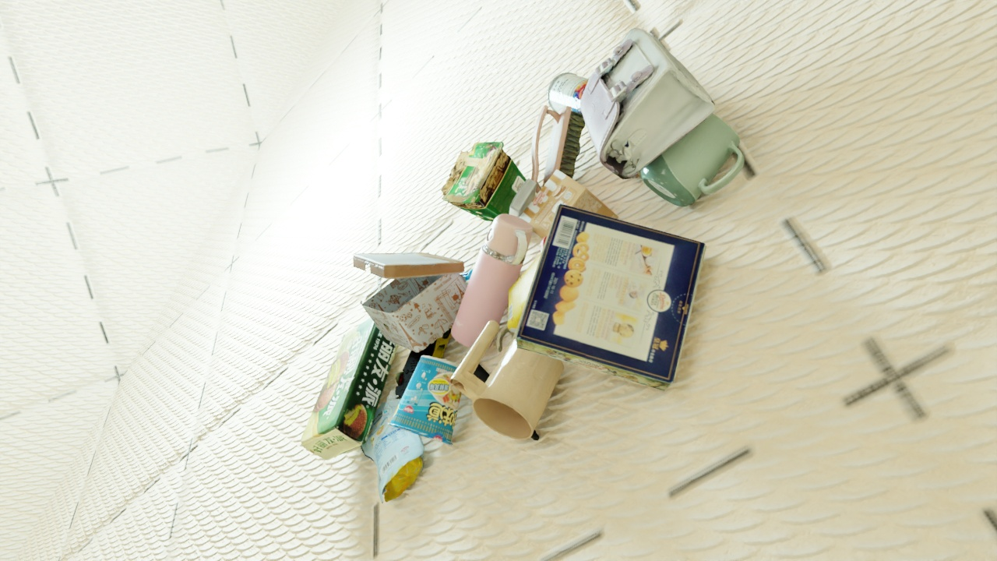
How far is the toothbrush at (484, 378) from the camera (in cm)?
99.1
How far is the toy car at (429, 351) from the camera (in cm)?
115.6
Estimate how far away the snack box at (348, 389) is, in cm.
122.4
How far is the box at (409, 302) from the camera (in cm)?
114.2
